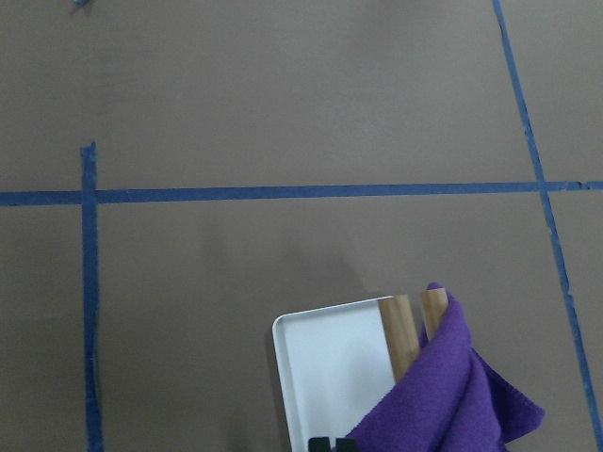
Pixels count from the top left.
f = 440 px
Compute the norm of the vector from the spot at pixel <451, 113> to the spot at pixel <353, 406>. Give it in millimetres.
The distance is about 277 mm.

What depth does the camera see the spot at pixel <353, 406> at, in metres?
Roughly 0.325 m.

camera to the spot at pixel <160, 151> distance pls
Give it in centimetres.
I'd estimate 33.1 cm.

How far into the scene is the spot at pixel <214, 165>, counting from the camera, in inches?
Looks like 13.4 in.

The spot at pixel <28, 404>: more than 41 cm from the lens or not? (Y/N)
N

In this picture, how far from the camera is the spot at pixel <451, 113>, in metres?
Maybe 0.414 m.

